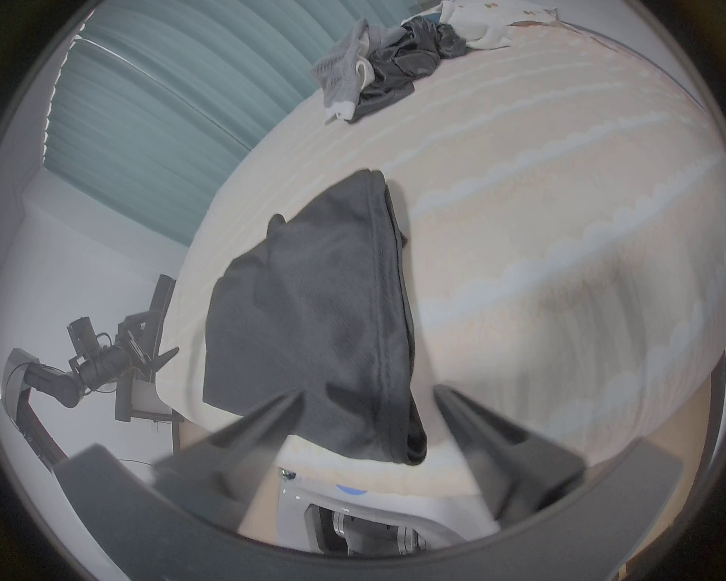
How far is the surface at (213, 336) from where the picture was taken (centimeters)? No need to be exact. About 27 centimeters from the camera.
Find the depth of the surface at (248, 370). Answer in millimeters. The camera is 201 millimeters from the surface at (248, 370).
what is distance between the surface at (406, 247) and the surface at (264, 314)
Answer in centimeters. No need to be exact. Straight line: 16 centimeters.
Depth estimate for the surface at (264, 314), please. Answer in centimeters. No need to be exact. Roughly 20 centimeters from the viewpoint.
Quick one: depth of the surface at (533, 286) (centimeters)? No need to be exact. The camera is 8 centimeters from the surface at (533, 286).
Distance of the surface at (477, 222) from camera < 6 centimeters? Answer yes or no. No.
